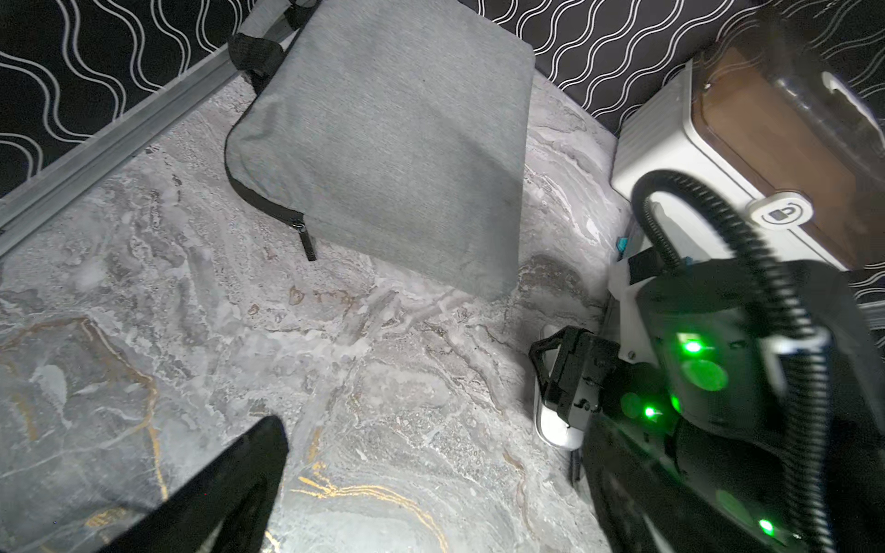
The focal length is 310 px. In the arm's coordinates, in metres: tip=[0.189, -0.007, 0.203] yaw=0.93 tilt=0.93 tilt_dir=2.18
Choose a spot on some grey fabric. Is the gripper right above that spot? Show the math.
Grey fabric: at (379, 139)
Spot straight below the gripper: (345, 418)
Gap right in the image ≈ -0.001 m
Gap up in the image ≈ 0.247 m
Image right, in the arm's axes = (cos(yaw), sin(yaw)) = (cos(0.93), sin(0.93)) = (0.598, 0.802)
Image up, in the arm's axes = (-sin(yaw), cos(yaw)) = (-0.802, 0.598)
Move = gap right × image right + gap up × image up = -0.001 × (0.598, 0.802) + 0.247 × (-0.802, 0.598) = (-0.199, 0.147) m
Target = tip + move = (0.189, -0.007) + (-0.199, 0.147) = (-0.010, 0.140) m
Length of the move = √((-0.199)² + 0.147²) = 0.247 m
Lined up (within 0.02 m)? 0.247 ≥ 0.02, so no
